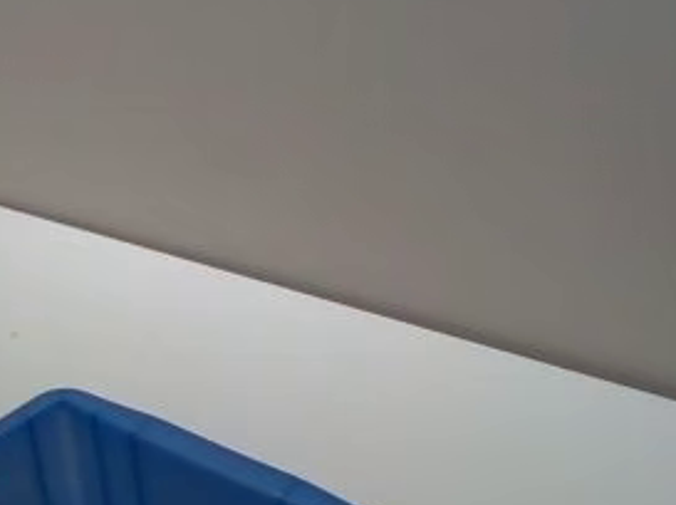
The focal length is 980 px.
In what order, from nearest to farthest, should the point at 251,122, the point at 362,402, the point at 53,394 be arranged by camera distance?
1. the point at 53,394
2. the point at 362,402
3. the point at 251,122

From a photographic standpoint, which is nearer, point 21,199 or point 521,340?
point 521,340

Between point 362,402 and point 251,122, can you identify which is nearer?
point 362,402

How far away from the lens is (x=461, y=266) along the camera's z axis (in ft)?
1.898

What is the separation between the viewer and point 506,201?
0.549m

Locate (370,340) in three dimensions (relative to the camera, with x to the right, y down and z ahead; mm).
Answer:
(18, 52, 576)

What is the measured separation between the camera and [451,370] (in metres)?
0.548

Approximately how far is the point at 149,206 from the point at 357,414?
0.844ft

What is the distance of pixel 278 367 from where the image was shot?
0.554 m

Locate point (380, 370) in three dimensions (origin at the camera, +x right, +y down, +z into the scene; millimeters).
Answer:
(23, 67, 550)

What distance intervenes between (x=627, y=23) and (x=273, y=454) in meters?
0.266

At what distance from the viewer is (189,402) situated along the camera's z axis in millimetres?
526

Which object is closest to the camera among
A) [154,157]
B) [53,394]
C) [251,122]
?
[53,394]

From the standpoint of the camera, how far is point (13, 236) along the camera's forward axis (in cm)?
70.7

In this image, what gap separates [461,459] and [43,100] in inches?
16.34

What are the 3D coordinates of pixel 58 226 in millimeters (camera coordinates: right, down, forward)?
(-210, -19, 723)

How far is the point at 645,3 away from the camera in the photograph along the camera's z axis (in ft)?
1.567

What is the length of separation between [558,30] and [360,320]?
0.652 feet

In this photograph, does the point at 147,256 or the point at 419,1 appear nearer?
the point at 419,1

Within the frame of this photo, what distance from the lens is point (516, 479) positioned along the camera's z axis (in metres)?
0.467

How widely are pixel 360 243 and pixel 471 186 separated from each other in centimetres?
8.5

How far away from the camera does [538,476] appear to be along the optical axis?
46.8 cm

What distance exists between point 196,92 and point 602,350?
294 millimetres
